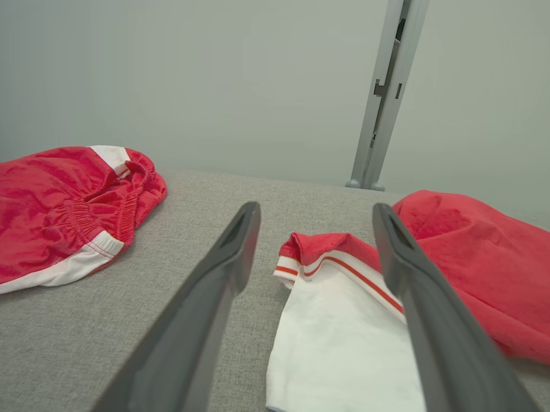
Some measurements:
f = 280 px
How far into the scene is point [251, 51], counting from the camera? Give it in cm. Looks like 61.2 centimetres.
How far into the scene is the garment @ [511, 274], counting from the camera? Give it in cm. Looks like 20.1 centimetres.
How far into the scene is the grey post @ [391, 97], counting from the camera? Give it in cm. Looks like 63.2 centimetres.
How far into the scene is point [247, 58], counting from the camera? Give it in cm. Looks like 62.0 centimetres.
How far into the scene is point [102, 324], counting from the camera? Give it in cm. Looks like 21.6 centimetres.
